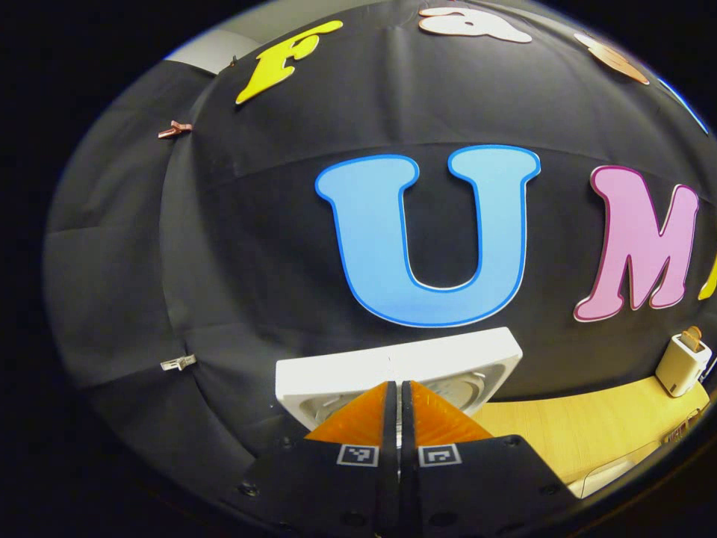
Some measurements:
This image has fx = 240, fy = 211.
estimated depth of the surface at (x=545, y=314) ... 11.9 inches
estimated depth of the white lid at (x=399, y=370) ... 5.8 inches
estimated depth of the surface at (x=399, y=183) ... 12.6 inches
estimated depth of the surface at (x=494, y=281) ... 12.4 inches
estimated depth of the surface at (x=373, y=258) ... 14.7 inches
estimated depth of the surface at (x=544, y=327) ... 12.2 inches
